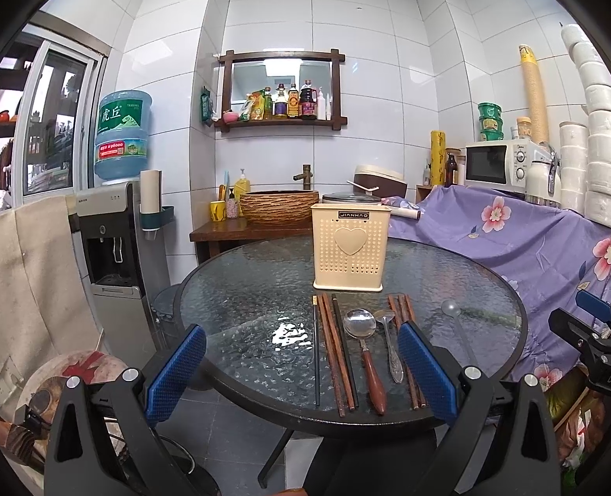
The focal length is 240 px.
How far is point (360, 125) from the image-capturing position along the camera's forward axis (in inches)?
52.53

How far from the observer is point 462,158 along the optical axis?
3.559 ft

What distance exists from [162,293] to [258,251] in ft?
1.976

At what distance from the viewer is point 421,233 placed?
0.940 m

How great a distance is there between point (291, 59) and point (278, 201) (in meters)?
1.015

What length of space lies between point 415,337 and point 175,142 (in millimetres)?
1162

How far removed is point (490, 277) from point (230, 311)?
61.4 centimetres

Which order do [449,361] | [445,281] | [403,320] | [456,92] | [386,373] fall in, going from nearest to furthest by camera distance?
[449,361], [386,373], [403,320], [445,281], [456,92]

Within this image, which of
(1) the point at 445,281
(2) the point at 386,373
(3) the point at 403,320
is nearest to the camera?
(2) the point at 386,373

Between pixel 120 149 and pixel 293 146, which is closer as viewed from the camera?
pixel 120 149

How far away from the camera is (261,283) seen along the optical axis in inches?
19.13

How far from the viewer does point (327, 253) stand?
43.6 centimetres

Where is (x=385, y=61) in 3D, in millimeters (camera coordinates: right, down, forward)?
(549, -1281, 1203)

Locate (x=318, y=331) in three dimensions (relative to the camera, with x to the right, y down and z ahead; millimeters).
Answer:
(19, 119, 327)

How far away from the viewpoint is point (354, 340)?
30.4cm

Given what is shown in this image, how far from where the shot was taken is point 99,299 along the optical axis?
2.519 ft

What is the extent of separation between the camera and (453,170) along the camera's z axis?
1.114 meters

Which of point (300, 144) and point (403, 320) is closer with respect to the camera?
point (403, 320)

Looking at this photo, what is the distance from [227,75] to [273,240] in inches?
45.31

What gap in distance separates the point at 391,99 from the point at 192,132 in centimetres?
122.7

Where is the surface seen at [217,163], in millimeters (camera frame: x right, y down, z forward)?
(-532, -519, 1328)

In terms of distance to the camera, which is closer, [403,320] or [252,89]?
[403,320]

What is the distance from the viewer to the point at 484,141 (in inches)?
33.91
